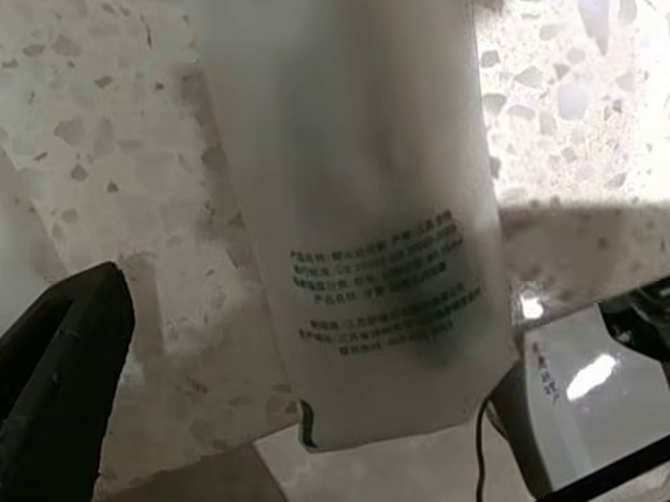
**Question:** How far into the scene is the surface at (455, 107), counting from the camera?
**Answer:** 12.4 cm.

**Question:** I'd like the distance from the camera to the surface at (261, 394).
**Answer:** 15.1 cm.

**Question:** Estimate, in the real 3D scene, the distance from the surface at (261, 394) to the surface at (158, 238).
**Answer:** 3.2 cm.

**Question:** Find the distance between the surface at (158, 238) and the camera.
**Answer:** 13.9 cm.

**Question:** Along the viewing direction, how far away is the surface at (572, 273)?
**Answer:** 14.4 cm.

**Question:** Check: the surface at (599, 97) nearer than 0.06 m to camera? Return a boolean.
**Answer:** False

